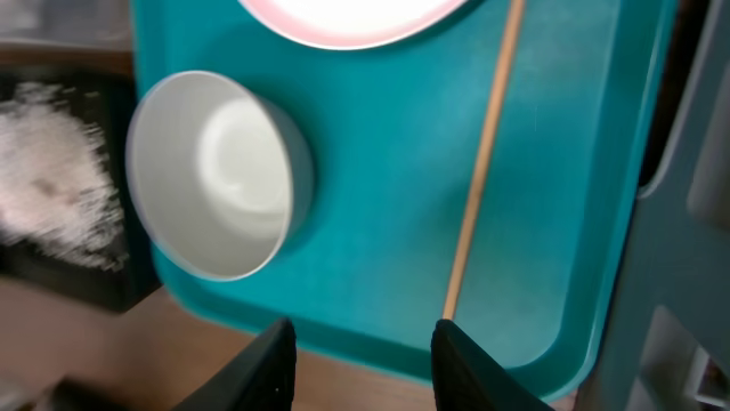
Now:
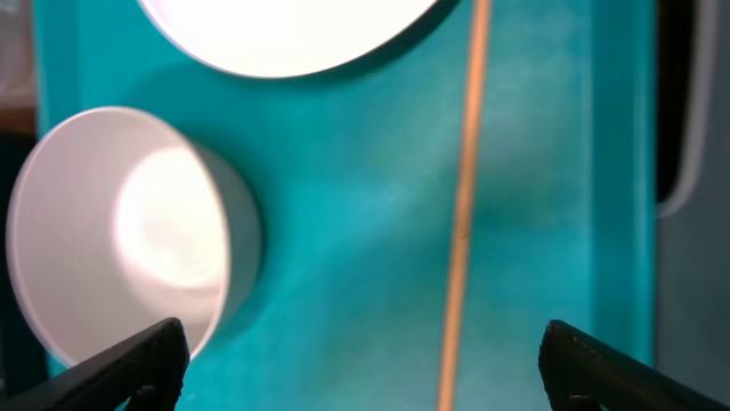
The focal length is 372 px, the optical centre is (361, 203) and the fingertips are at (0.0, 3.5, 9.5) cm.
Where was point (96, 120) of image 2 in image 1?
[186, 81]
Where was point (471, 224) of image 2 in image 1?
[484, 186]
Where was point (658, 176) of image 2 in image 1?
[642, 164]
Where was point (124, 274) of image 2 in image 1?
[207, 198]
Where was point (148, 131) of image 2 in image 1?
[226, 90]
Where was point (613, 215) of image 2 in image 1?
[603, 191]
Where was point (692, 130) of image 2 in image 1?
[675, 131]
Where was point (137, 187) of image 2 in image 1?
[215, 131]
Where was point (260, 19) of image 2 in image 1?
out of view
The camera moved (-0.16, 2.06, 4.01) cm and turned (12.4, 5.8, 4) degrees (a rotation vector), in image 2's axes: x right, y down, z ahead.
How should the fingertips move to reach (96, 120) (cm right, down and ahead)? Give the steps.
In image 1: (186, 81)
Lens distortion: small
Corrected for the turn = (186, 81) rotated by (-12.4, -5.8, -4) degrees = (141, 175)
Disparity in y = 175 - 120 = 55 px
Pixels from centre = 175 - 203 = -28 px
Depth = (focal length * move down - pixels from centre * move ahead) / disparity = (372 * 2.06 - (-28) * 4.01) / 55 = (766.32 - (-112.28)) / 55 = 878.6 / 55 = 16.0 cm
Right of the camera: about -11.6 cm
Down from the camera: about -3.6 cm
From the fingertips = (right, down, depth) - fingertips = (-11.6, -3.6, 16.0) - (0.0, 3.5, 9.5) = (-11.6, -7.1, 6.5) cm
Between the fingers? no
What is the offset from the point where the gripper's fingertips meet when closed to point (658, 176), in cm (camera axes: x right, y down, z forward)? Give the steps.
In image 1: (642, 164)
Lens distortion: small
Corrected for the turn = (642, 164) rotated by (-12.4, -5.8, -4) degrees = (585, 228)
Disparity in x = 585 - 658 = -73 px
Pixels from centre = 585 - 361 = 224 px
Depth = (focal length * move right - pixels from centre * move ahead) / disparity = (372 * (-0.16) - 224 * 4.01) / (-73) = (-59.52 - 898.24) / (-73) = -957.76 / (-73) = 13.1 cm
Right of the camera = (x - centre x) * depth / focal length = (658 - 361) * 13.1 / 372 = 10.5 cm
Down from the camera = (y - centre y) * depth / focal length = (176 - 203) * 13.1 / 372 = -1.0 cm
From the fingertips = (right, down, depth) - fingertips = (10.5, -1.0, 13.1) - (0.0, 3.5, 9.5) = (10.5, -4.5, 3.6) cm
Between the fingers? no
